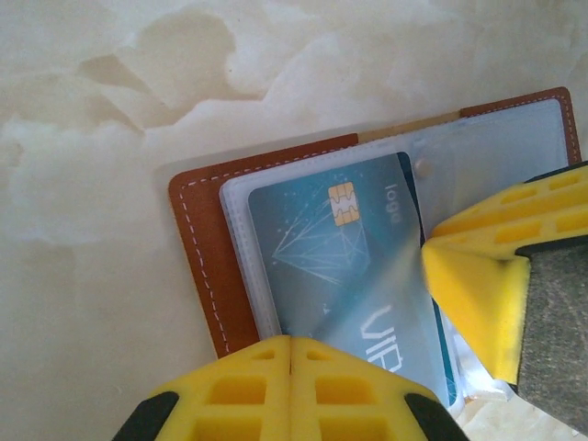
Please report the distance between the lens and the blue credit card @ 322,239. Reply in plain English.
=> The blue credit card @ 322,239 has a depth from the camera of 9.9 cm.
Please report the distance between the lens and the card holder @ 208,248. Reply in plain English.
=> The card holder @ 208,248 has a depth from the camera of 9.7 cm.
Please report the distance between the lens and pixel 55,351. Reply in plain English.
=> Pixel 55,351 has a depth from the camera of 8.6 cm.
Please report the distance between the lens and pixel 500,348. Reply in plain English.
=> Pixel 500,348 has a depth from the camera of 8.4 cm.
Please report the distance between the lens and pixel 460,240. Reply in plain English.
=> Pixel 460,240 has a depth from the camera of 9.8 cm.
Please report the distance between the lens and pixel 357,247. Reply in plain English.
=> Pixel 357,247 has a depth from the camera of 10.3 cm.
